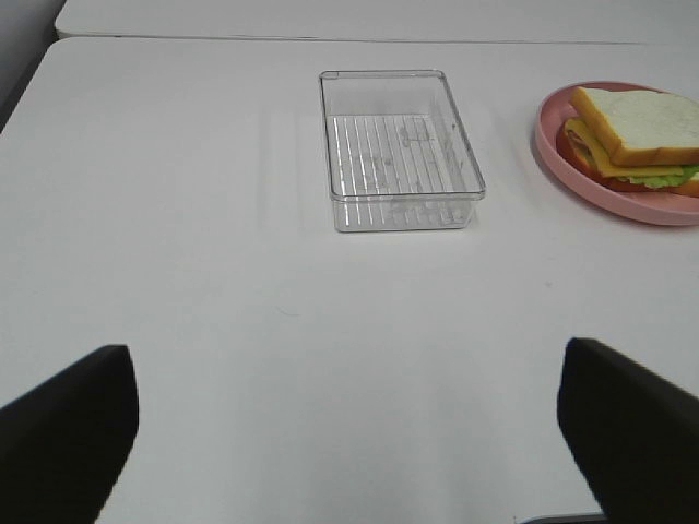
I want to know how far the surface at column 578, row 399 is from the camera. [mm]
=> Looks like 113 mm.
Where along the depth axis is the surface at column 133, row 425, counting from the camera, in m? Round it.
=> 0.12 m or so.
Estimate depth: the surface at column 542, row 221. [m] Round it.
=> That's 0.50 m.
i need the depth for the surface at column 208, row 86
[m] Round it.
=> I'd say 0.61 m.
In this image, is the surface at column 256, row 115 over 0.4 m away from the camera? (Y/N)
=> Y
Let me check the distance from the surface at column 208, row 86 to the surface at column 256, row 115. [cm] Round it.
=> 8 cm
